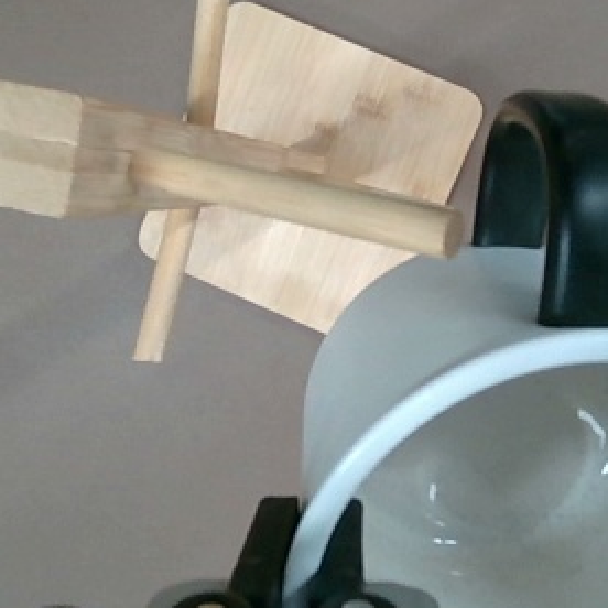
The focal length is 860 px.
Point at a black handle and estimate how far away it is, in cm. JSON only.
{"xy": [565, 168], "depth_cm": 13.7}
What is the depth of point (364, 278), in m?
0.49
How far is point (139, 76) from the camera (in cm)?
50.8
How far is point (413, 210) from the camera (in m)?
0.17
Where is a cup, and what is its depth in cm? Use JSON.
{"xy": [556, 459], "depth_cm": 21.5}
